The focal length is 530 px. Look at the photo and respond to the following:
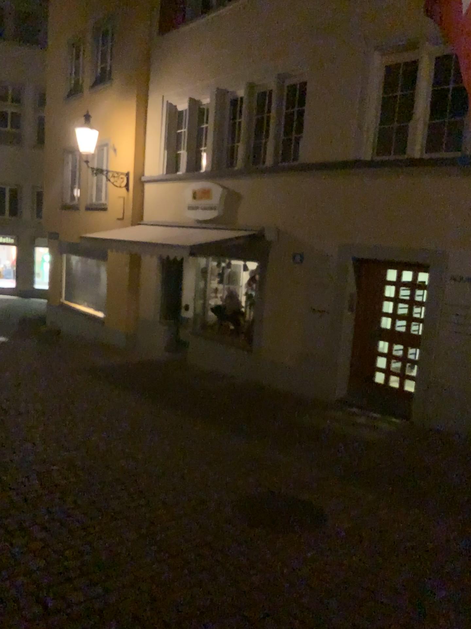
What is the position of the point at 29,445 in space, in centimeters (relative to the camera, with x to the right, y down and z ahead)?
(-194, 130, 499)

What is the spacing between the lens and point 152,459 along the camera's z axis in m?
4.85

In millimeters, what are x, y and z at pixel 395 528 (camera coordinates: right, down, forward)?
(1166, 1602, 3832)

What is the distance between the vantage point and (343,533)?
3.69 m

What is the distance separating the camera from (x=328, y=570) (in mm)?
3193

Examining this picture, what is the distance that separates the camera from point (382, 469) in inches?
197

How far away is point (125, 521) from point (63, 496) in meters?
0.61

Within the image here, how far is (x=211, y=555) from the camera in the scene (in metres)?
3.25

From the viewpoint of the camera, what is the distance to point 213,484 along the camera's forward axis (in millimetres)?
4391

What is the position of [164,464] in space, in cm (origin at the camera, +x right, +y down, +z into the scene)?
(-63, 141, 475)

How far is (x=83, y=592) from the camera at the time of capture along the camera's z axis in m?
2.78

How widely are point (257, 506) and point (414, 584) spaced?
1277mm

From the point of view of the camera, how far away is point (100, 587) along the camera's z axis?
111 inches

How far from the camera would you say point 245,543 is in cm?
344
